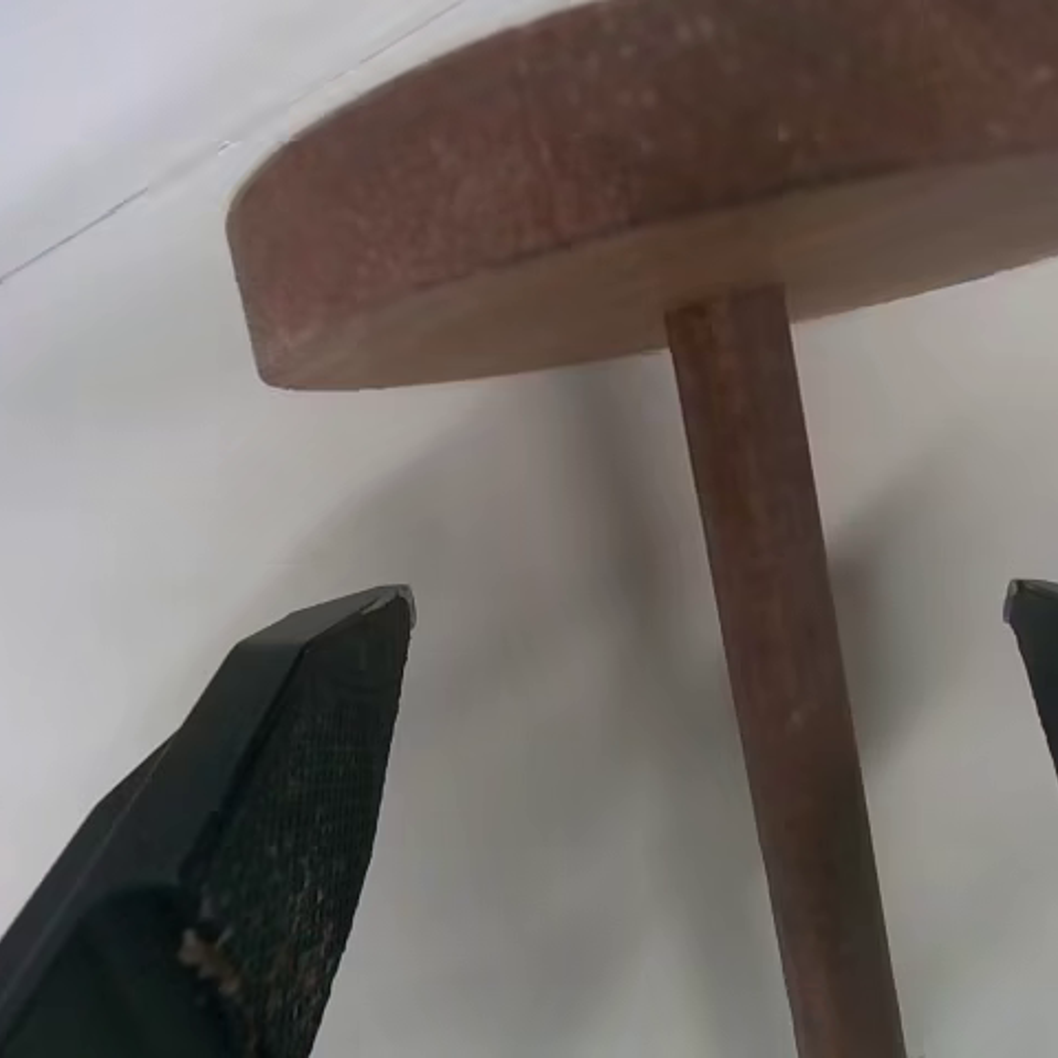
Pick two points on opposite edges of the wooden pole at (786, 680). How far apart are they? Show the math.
Actual size ≈ 1.3 cm
Edges: (732, 690), (842, 670)
Apparent size = √((842 − 732)² + (690 − 670)²) = 112 px
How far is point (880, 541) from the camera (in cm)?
13.8
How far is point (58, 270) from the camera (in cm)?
13.5
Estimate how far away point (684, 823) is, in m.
0.133
